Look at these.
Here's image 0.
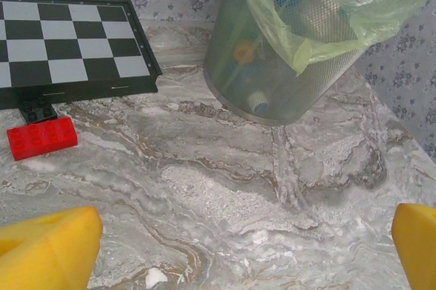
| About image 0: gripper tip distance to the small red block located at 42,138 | 32.6 centimeters. |
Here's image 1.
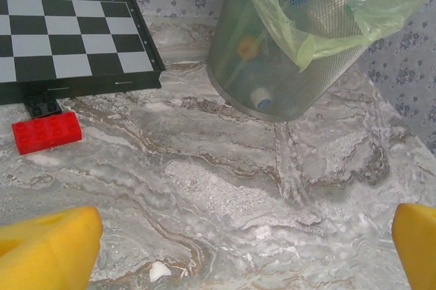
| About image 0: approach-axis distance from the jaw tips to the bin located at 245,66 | 33.4 centimeters. |
